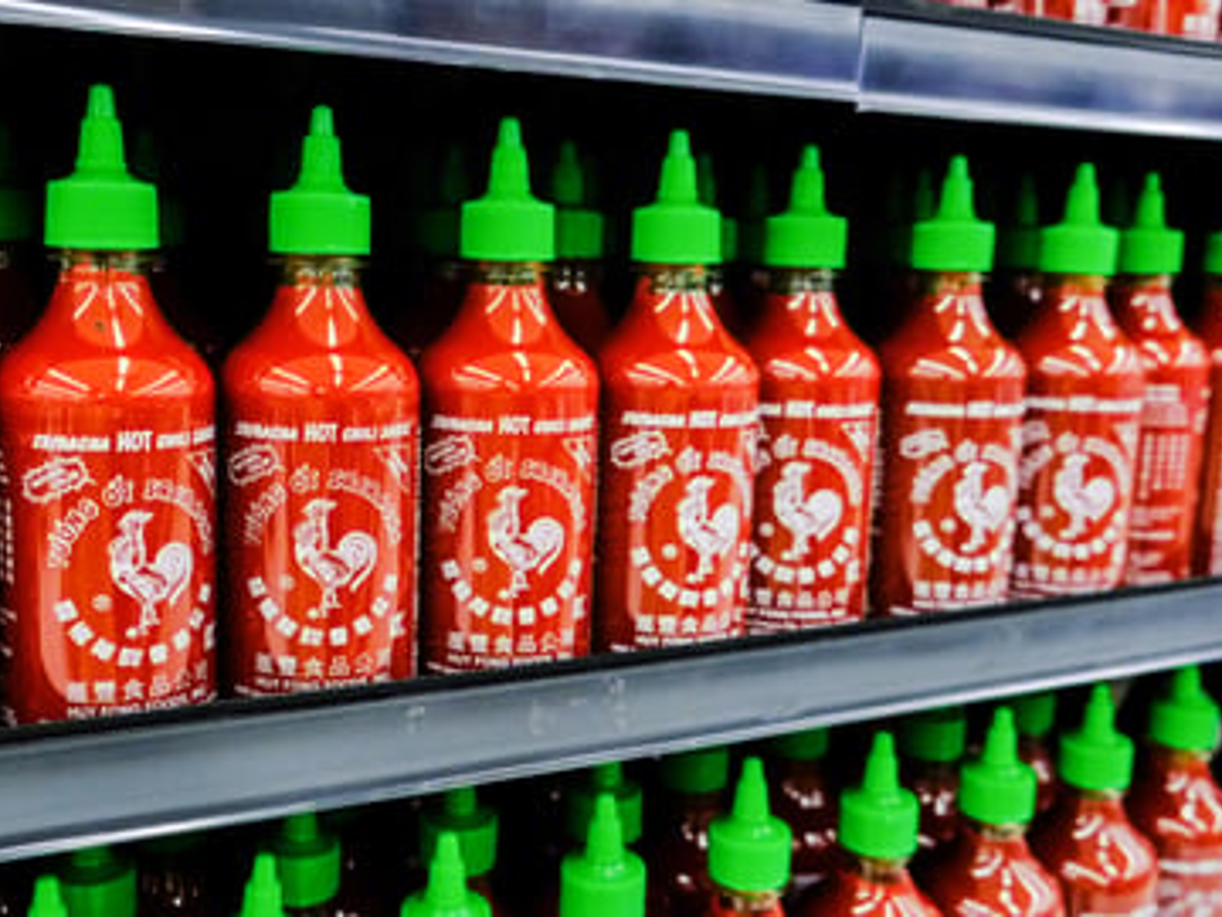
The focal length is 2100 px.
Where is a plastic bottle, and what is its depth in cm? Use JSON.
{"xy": [103, 466], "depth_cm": 75.8}
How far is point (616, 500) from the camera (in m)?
0.879
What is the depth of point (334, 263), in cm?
81.9
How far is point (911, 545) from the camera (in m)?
0.969
